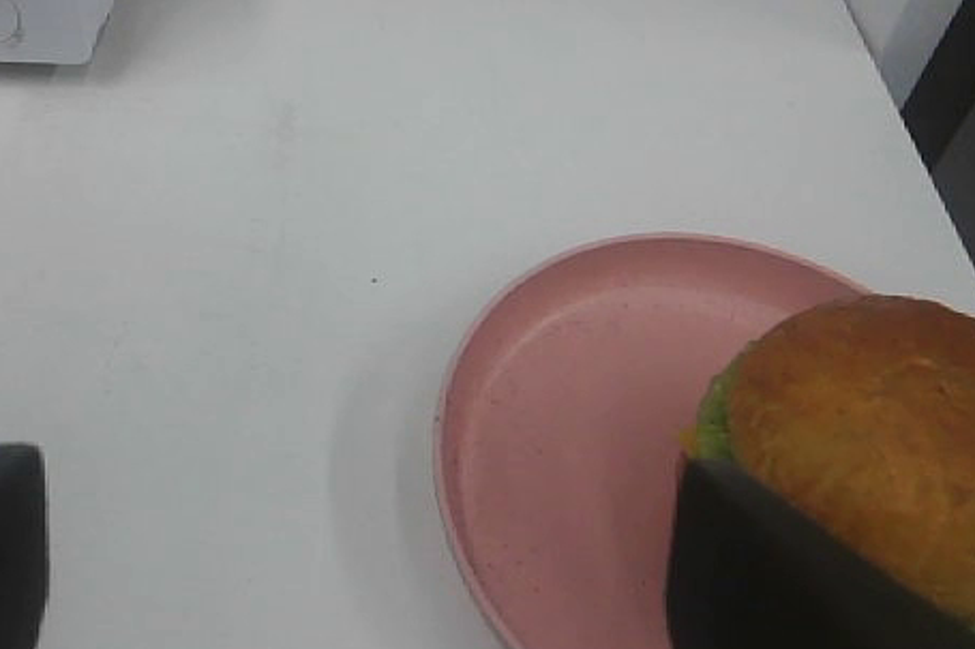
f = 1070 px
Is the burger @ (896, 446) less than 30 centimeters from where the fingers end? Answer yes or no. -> Yes.
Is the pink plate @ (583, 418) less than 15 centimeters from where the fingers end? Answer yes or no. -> No.
